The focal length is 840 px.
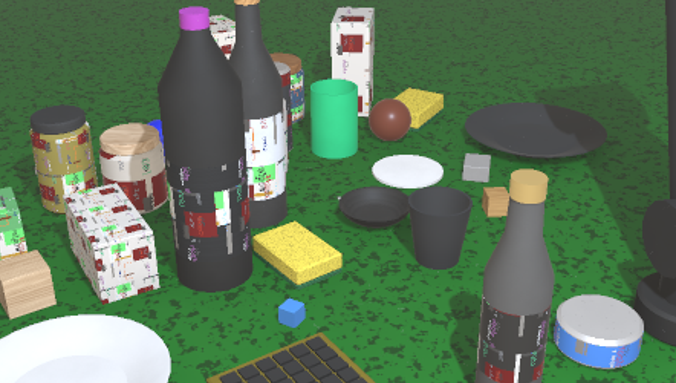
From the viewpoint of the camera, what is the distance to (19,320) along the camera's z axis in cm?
90.2

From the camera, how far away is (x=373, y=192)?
3.686 feet

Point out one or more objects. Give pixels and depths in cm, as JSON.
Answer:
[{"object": "can", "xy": [598, 331], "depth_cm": 82.0}, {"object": "bottle", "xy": [260, 112], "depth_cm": 100.4}, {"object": "cube", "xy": [291, 313], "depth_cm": 87.9}]

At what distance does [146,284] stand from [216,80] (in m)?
0.255

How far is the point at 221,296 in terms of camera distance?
0.940 m

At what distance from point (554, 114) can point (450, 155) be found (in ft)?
0.738

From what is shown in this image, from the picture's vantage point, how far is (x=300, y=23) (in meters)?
1.902

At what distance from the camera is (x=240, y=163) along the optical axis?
0.902 meters

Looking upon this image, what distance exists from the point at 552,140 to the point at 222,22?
1.877 ft

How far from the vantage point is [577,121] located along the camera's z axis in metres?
1.342

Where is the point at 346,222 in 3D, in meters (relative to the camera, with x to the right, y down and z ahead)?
(0.011, 0.040, 1.085)

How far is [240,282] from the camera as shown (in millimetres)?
959

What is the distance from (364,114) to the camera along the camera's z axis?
1402 millimetres

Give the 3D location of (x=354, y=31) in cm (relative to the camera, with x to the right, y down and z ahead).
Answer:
(2.6, -25.7, 133.8)
